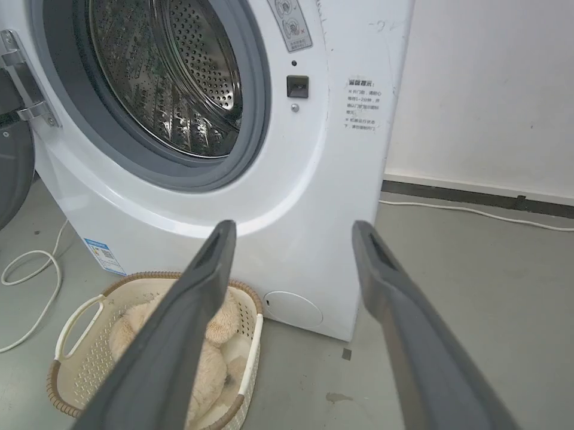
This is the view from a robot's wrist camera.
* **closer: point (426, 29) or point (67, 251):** Point (426, 29)
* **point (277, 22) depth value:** 26.5 centimeters
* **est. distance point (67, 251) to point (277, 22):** 86.9 centimeters
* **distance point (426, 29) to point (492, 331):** 65.2 centimeters
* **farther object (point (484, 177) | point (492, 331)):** Point (484, 177)
